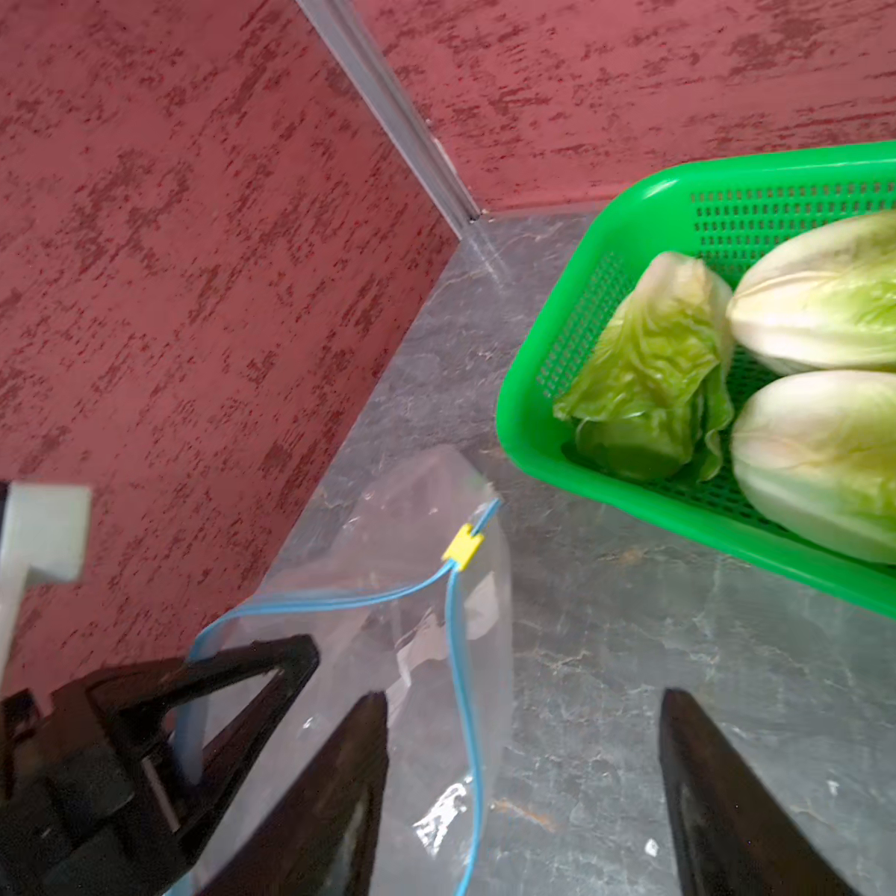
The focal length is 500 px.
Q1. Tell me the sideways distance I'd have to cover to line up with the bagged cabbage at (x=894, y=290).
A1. right: 8.0 inches

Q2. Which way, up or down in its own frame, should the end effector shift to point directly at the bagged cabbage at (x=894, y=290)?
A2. up

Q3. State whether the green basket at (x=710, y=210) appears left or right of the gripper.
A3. right

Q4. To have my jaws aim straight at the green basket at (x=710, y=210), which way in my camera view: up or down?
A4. up

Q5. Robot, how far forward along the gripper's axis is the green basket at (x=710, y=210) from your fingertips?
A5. 14.9 inches

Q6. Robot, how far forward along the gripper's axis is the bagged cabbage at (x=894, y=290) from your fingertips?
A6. 8.4 inches

